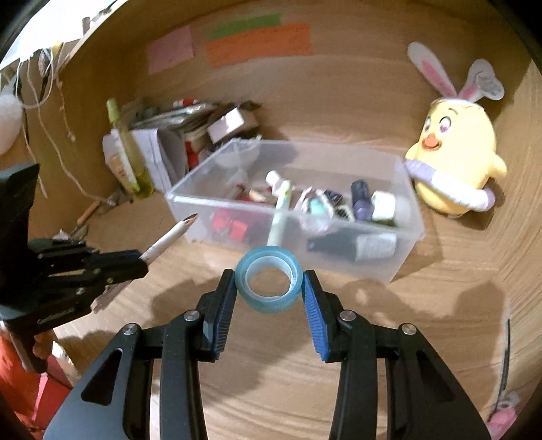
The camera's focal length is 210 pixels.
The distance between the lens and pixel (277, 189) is 0.30 metres.
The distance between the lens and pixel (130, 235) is 0.29 metres.
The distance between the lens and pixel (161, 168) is 0.33 metres.
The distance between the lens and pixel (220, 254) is 0.24 metres.
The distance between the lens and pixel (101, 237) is 0.30 metres.
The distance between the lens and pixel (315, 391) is 0.12 metres.
